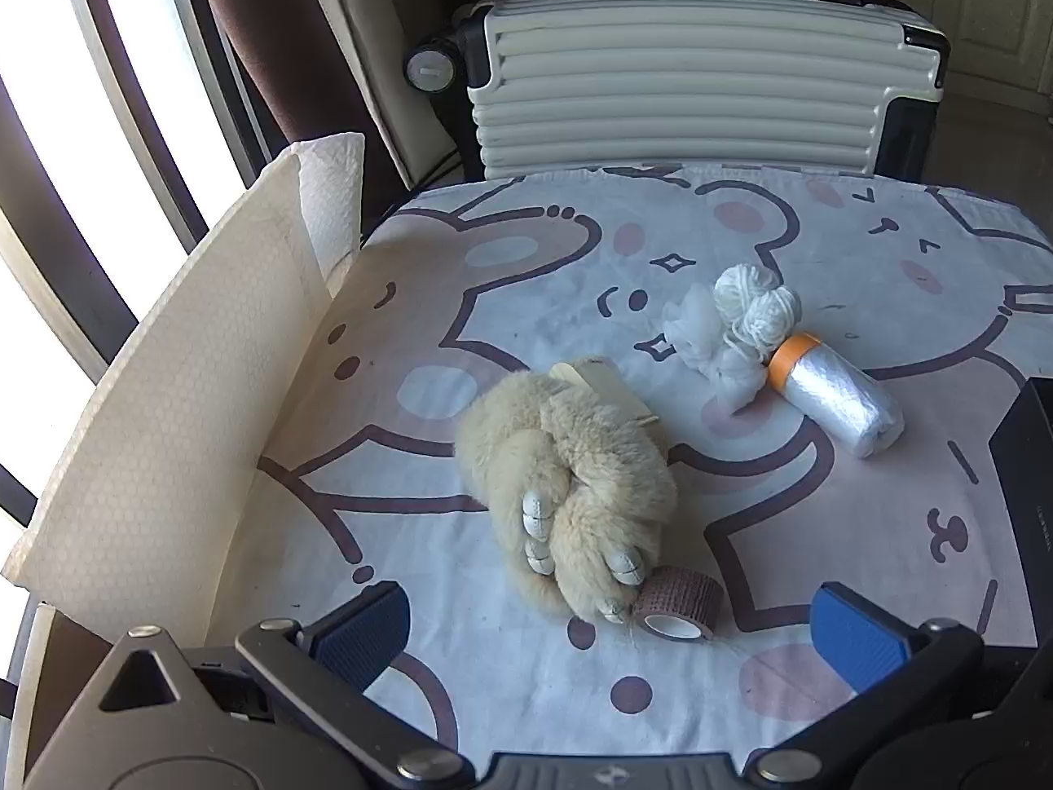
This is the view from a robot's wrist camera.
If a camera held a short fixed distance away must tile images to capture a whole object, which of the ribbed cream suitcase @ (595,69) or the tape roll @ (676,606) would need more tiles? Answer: The ribbed cream suitcase
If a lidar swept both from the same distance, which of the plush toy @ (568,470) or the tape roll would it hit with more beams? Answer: The plush toy
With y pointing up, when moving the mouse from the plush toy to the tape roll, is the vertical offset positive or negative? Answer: Negative
